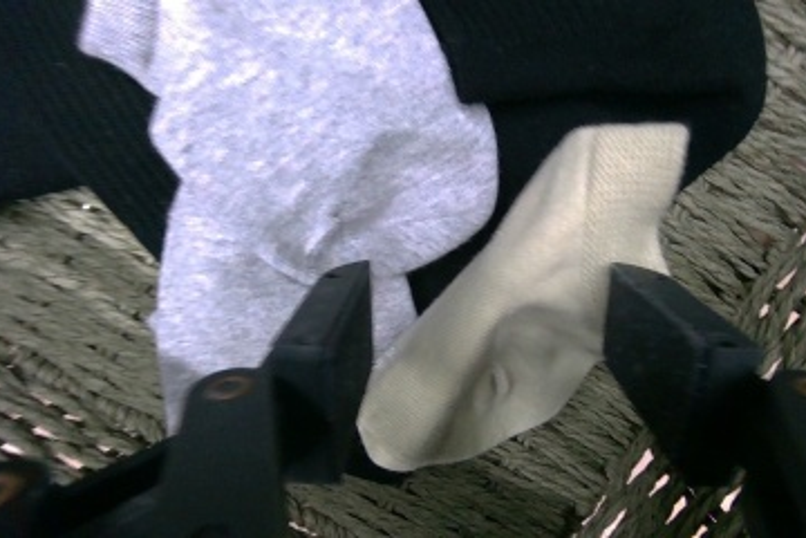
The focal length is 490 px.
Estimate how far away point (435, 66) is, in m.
0.128
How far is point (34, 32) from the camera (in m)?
0.125
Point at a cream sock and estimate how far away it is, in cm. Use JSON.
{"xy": [478, 375], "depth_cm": 10.6}
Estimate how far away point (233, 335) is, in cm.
12.8
